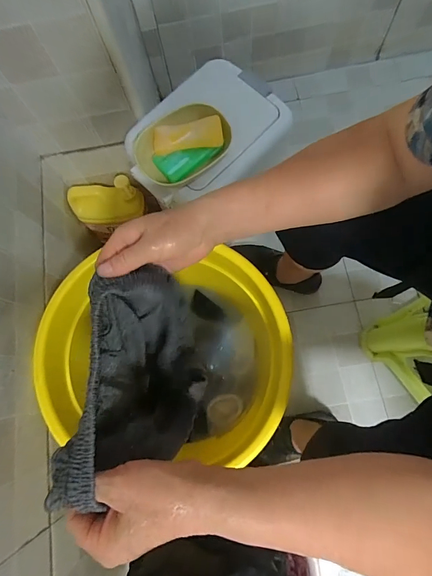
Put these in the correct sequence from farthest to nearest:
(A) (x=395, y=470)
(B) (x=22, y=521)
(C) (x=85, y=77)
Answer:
(C) (x=85, y=77)
(B) (x=22, y=521)
(A) (x=395, y=470)

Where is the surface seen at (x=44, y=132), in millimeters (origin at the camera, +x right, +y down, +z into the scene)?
(-292, -264, 573)

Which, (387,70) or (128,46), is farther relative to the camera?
(387,70)

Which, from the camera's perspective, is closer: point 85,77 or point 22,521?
point 22,521

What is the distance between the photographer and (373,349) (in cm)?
76.5

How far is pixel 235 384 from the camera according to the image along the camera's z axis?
0.634 metres

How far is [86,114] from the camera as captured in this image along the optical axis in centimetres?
54.4

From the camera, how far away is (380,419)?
739 millimetres

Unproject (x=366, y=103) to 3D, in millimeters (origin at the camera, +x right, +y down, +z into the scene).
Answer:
(432, -529, 966)

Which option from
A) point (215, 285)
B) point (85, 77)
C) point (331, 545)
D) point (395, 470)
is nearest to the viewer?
point (331, 545)

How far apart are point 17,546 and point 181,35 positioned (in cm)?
106.6

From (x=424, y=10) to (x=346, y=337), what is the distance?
0.892 metres

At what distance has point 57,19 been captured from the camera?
418mm

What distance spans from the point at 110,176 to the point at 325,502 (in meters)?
0.687

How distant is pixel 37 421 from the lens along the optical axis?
0.479m

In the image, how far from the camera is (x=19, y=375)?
0.466 meters

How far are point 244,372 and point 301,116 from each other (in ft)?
2.432

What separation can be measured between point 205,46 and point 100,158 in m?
0.496

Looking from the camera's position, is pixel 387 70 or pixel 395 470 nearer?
pixel 395 470

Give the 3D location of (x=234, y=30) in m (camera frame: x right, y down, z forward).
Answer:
(0.049, -0.663, 0.870)

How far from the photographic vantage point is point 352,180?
325 millimetres

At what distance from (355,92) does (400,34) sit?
18.0cm

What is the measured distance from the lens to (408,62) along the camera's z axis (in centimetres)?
101.3
